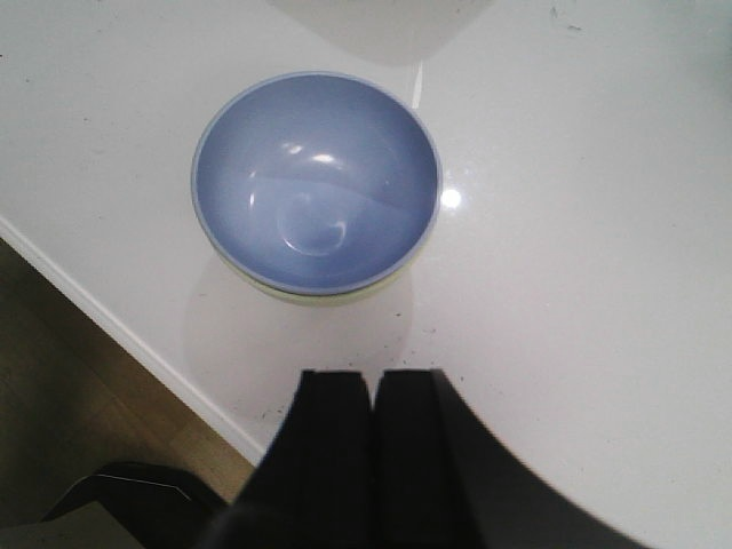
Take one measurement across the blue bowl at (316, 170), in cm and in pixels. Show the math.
Real span ≈ 13.3 cm
Opposite edges: (192, 184), (440, 184)
Span in pixels = 440 - 192 = 248 px
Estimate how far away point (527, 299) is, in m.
0.35
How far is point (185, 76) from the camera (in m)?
0.43
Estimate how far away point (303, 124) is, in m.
0.35
